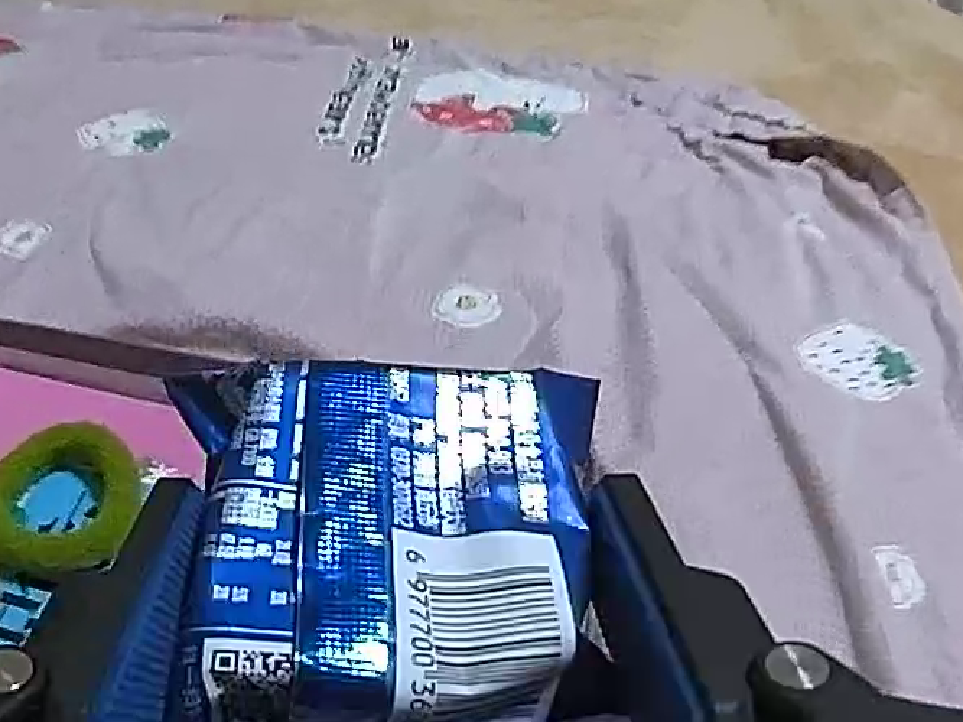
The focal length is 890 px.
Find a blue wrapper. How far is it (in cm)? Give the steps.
Position in the image: (390, 578)
Opposite edges: (200, 556), (587, 572)
Span in the image = sqrt((587 - 200)**2 + (572 - 556)**2) = 387 px
Physical span ~ 4.6 cm
Depth = focal length * physical span / span in the image = 890 * 4.6 / 387 = 10.6 cm
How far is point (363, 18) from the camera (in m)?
0.920
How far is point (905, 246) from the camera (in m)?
0.555
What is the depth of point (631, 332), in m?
0.465
